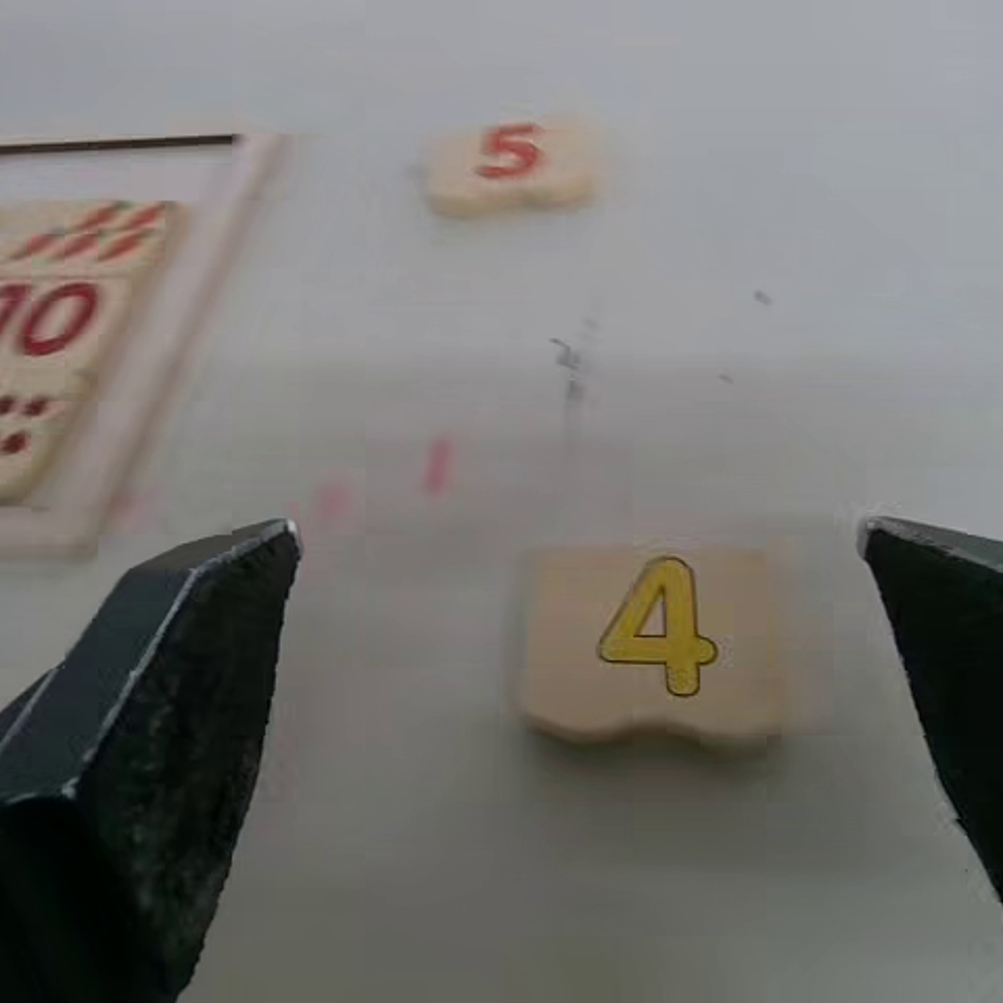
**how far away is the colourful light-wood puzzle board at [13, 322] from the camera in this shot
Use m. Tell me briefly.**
0.162 m, roughly.

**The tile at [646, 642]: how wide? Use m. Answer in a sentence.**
It's about 0.033 m across.

